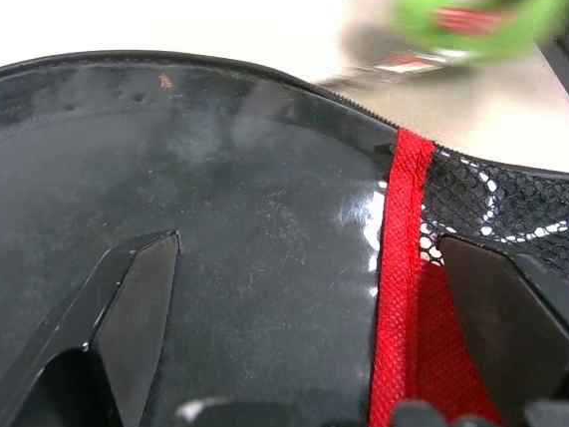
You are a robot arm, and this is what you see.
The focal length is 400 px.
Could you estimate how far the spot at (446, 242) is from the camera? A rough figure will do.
Around 101 mm.

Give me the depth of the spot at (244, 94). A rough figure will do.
Around 136 mm.

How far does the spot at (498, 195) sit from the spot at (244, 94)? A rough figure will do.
Around 86 mm.

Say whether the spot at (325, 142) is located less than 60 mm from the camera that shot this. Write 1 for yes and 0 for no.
0

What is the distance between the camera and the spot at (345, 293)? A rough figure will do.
Around 103 mm.

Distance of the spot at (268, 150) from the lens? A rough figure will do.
Around 128 mm.

